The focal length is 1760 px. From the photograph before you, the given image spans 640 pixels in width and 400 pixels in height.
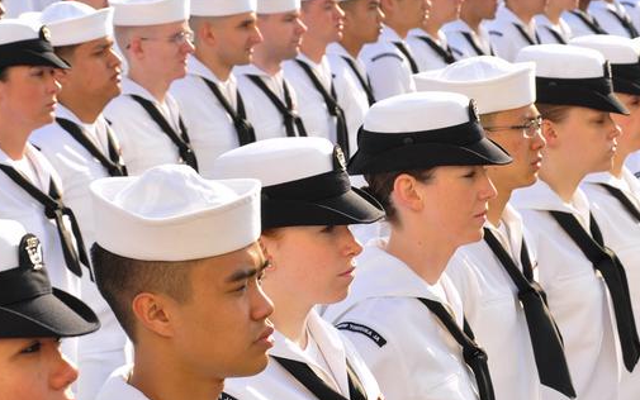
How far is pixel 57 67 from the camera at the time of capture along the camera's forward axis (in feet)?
20.9

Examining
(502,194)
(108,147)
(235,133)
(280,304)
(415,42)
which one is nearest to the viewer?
(280,304)

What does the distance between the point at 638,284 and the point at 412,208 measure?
156cm

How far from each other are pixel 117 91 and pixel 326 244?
3.28 m

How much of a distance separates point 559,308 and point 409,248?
1.07 metres

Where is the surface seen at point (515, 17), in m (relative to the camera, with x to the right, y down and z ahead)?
(1.38, -1.29, 12.38)

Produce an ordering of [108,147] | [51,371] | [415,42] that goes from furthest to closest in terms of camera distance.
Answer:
[415,42]
[108,147]
[51,371]

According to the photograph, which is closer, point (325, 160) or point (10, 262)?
point (10, 262)

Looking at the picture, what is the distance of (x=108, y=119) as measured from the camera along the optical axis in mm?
7724

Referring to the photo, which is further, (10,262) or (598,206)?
(598,206)

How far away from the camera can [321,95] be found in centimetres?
943

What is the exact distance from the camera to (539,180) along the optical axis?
563cm

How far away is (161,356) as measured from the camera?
11.2 ft

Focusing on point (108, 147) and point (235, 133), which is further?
point (235, 133)

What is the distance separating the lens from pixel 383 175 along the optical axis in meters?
4.66

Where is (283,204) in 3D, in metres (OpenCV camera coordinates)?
(-0.08, 0.01, 4.01)

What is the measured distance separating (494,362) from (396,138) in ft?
2.55

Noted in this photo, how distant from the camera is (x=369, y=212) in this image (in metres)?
4.03

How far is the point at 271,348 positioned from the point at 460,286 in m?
1.25

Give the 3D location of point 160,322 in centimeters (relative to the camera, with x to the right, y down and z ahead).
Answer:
(-31, 24, 340)

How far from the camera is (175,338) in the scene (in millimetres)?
3391

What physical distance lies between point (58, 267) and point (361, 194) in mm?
2233

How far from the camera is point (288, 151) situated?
4044 millimetres
